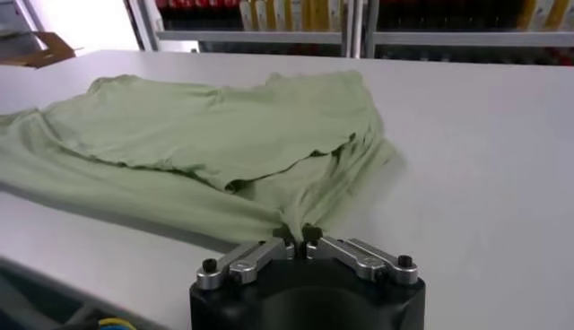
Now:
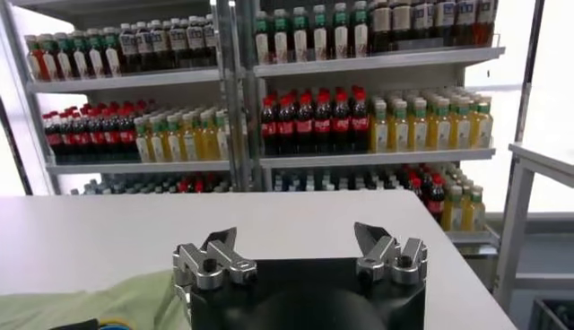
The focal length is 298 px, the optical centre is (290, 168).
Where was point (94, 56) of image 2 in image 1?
out of view
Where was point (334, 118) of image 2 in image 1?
out of view
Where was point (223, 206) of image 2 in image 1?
[361, 72]
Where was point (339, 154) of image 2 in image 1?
[474, 31]
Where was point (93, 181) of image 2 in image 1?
[194, 51]
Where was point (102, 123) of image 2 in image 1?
out of view
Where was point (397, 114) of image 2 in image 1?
out of view
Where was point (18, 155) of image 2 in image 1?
[133, 19]
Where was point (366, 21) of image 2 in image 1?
out of view
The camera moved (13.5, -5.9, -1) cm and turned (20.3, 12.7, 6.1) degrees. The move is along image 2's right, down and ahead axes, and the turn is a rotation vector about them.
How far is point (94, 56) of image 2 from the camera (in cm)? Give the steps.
Same point in image 1: out of view, so can't triangulate
Depth ≈ 121.4 cm
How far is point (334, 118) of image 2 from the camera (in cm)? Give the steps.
Same point in image 1: out of view, so can't triangulate
Depth ≈ 113.6 cm
